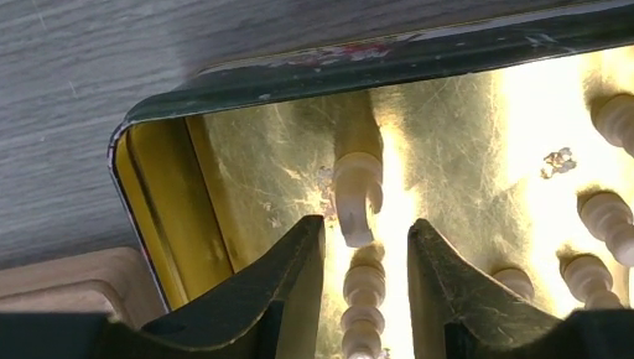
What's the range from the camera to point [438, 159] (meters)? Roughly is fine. Estimated at 0.18 metres.
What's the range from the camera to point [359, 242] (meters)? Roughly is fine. Estimated at 0.15 metres.
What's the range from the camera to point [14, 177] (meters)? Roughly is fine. Estimated at 0.21 metres.
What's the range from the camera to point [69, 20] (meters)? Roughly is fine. Estimated at 0.18 metres.
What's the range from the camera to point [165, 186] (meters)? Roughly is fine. Estimated at 0.16 metres.
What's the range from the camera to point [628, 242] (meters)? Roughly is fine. Estimated at 0.15 metres.
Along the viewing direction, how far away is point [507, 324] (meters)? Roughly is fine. Roughly 0.07 metres.
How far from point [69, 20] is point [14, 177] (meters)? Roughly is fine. About 0.06 metres.
